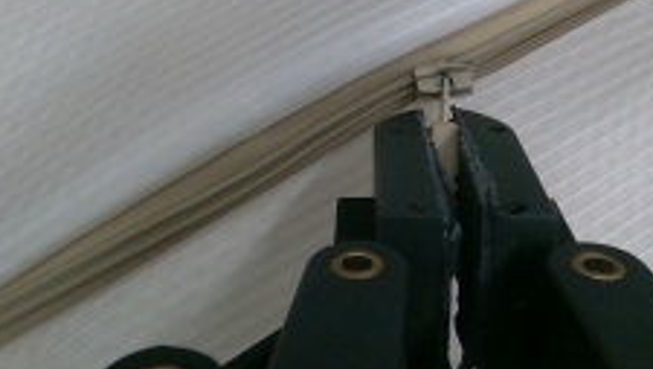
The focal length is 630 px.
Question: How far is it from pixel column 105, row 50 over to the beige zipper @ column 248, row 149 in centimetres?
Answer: I'd say 3.9 centimeters.

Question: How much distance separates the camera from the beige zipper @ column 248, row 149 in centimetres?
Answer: It's roughly 10.4 centimeters from the lens.

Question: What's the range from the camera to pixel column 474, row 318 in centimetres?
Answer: Looks like 7.8 centimeters.

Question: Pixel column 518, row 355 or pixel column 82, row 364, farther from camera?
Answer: The farther one is pixel column 82, row 364.

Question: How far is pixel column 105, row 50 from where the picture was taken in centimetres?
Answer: Roughly 12.1 centimeters.

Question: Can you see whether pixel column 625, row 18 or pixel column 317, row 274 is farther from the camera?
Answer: Pixel column 625, row 18 is the farther one.

